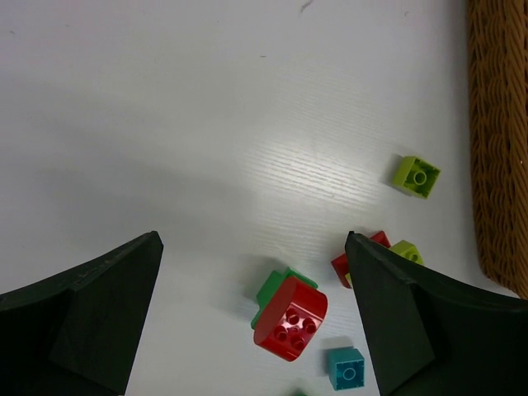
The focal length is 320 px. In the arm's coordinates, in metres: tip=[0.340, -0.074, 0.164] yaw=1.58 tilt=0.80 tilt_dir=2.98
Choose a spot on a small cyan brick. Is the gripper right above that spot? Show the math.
Small cyan brick: at (346, 367)
Going straight down, the gripper lands at: (230, 204)
Offset right in the image ≈ 0.111 m
Offset up in the image ≈ -0.167 m
Image right, in the arm's axes = (cos(yaw), sin(yaw)) = (cos(1.58), sin(1.58)) = (-0.009, 1.000)
Image up, in the arm's axes = (-sin(yaw), cos(yaw)) = (-1.000, -0.009)
Move = offset right × image right + offset up × image up = 0.111 × (-0.009, 1.000) + (-0.167) × (-1.000, -0.009) = (0.166, 0.113) m
Goal = tip + move = (0.340, -0.074) + (0.166, 0.113) = (0.506, 0.039) m
Distance to move = √(0.166² + 0.113²) = 0.201 m
Lined up (within 0.02 m)? 0.201 ≥ 0.02, so no
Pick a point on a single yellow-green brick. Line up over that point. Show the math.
Single yellow-green brick: at (415, 176)
Going straight down, the gripper lands at: (230, 204)
Offset right in the image ≈ 0.173 m
Offset up in the image ≈ 0.024 m
Image right, in the arm's axes = (cos(yaw), sin(yaw)) = (cos(1.58), sin(1.58)) = (-0.009, 1.000)
Image up, in the arm's axes = (-sin(yaw), cos(yaw)) = (-1.000, -0.009)
Move = offset right × image right + offset up × image up = 0.173 × (-0.009, 1.000) + 0.024 × (-1.000, -0.009) = (-0.026, 0.173) m
Goal = tip + move = (0.340, -0.074) + (-0.026, 0.173) = (0.314, 0.099) m
Distance to move = √((-0.026)² + 0.173²) = 0.175 m
Lined up already (within 0.02 m)? 0.175 ≥ 0.02, so no
